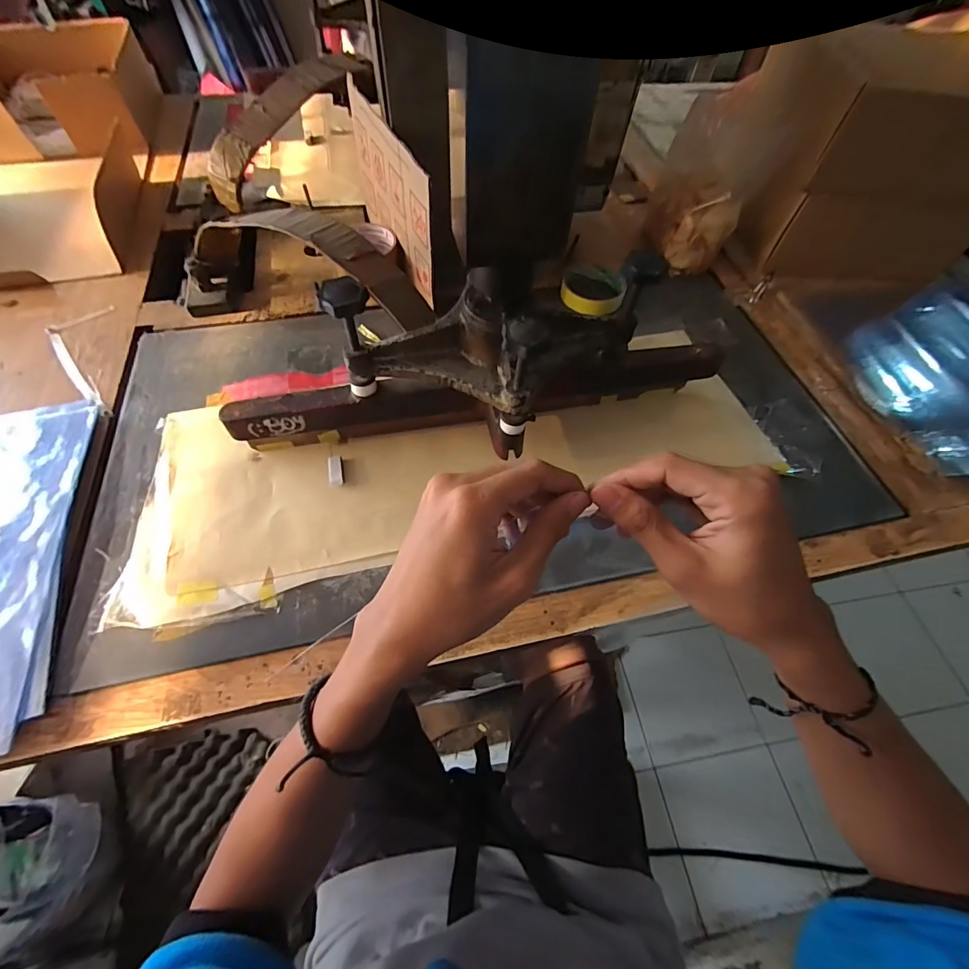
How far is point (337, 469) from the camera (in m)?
0.412
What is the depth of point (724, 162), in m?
0.527
